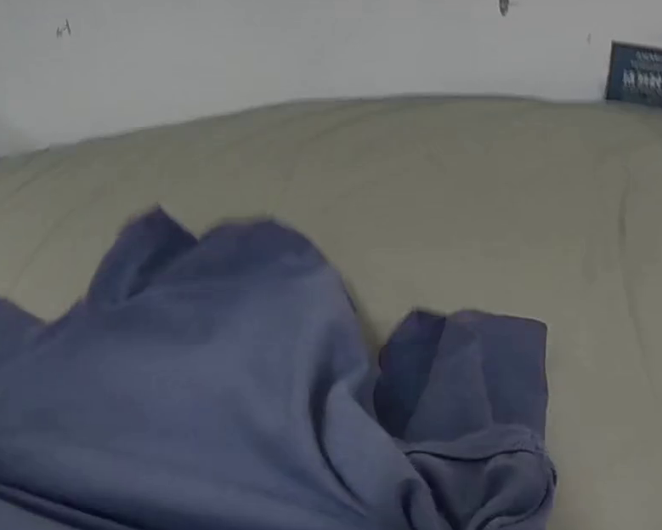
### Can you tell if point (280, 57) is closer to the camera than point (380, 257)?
no

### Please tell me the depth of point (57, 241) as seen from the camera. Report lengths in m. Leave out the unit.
0.580

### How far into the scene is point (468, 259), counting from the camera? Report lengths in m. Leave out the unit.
0.395

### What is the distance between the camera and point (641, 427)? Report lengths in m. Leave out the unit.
0.230

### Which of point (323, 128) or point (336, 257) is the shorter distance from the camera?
point (336, 257)

